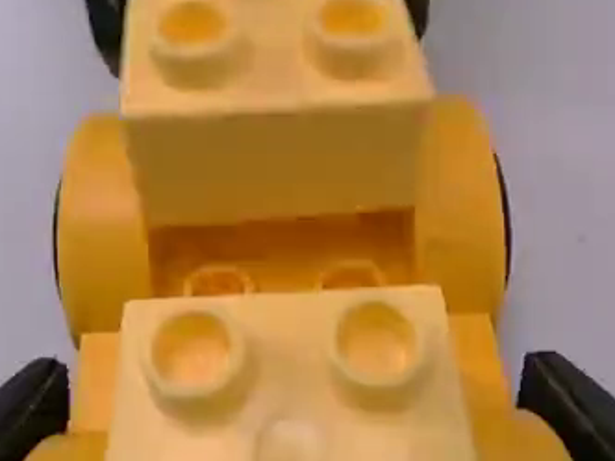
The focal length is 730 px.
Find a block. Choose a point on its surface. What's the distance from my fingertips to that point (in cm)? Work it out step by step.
Where the fingertips would meet: pixel (303, 398), depth ≈ 9.5 cm
Block: pixel (289, 428), depth ≈ 6.4 cm
Ahead = object depth - fingertip depth = 6.4 - 9.5 = -3.1 cm
Right of the fingertips ≈ -0.1 cm
Down from the fingertips ≈ -0.9 cm
Distance = √(ahead² + right² + down²) = √((-3.1)² + (-0.1)² + (-0.9)²) = 3.2 cm
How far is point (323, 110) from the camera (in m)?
0.077
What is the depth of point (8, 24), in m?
0.176
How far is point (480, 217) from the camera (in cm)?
9.4
